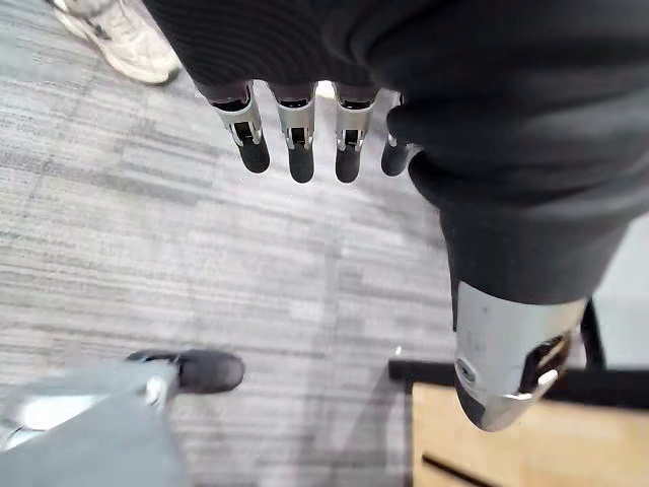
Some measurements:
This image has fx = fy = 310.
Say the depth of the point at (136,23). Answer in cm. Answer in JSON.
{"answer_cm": 67}
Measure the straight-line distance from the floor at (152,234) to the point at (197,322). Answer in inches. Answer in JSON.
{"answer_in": 7}
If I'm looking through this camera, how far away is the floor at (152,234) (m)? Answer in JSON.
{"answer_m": 0.58}
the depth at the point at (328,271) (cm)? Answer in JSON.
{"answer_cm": 66}
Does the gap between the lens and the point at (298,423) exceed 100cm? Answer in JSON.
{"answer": false}
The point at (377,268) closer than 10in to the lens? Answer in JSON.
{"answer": false}
